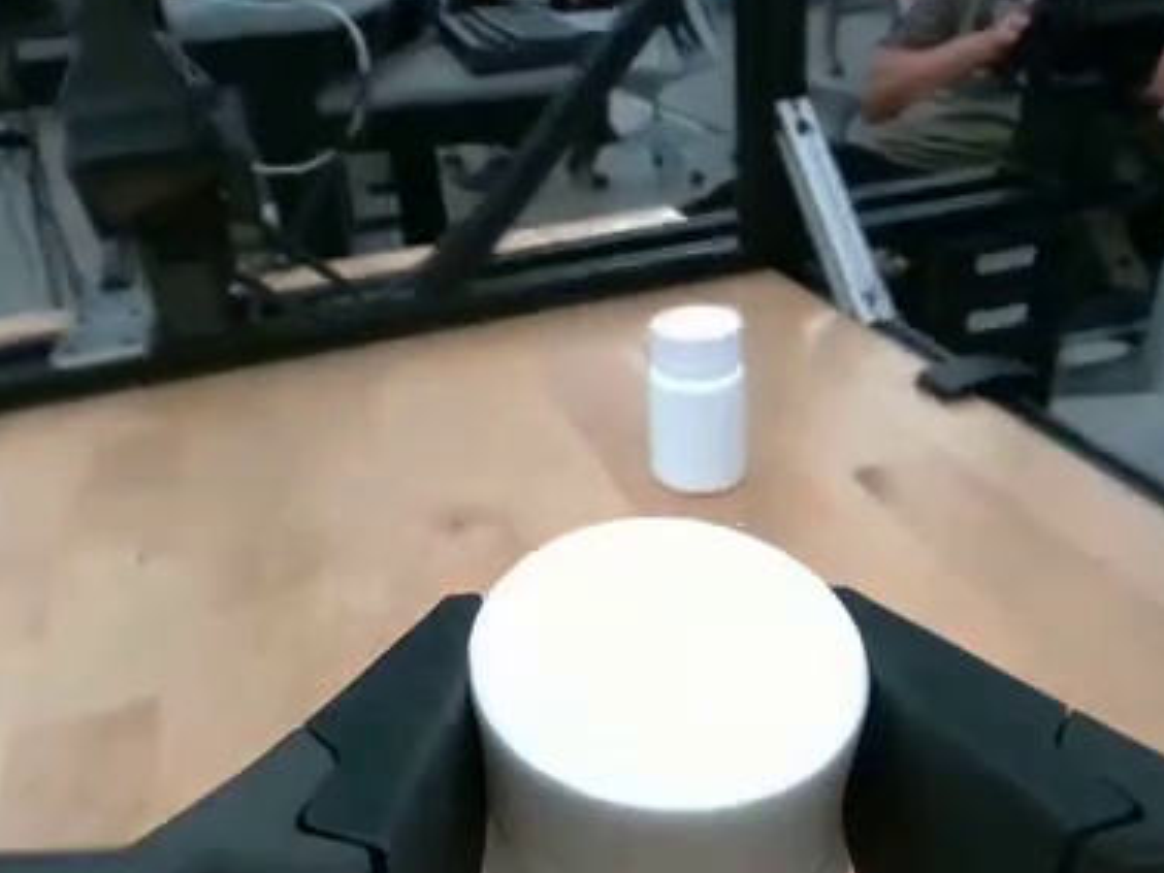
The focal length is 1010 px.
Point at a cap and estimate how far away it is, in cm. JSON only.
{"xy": [670, 694], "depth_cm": 8.4}
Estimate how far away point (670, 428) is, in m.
0.413
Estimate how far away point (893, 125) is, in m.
1.483
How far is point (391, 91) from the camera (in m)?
1.010
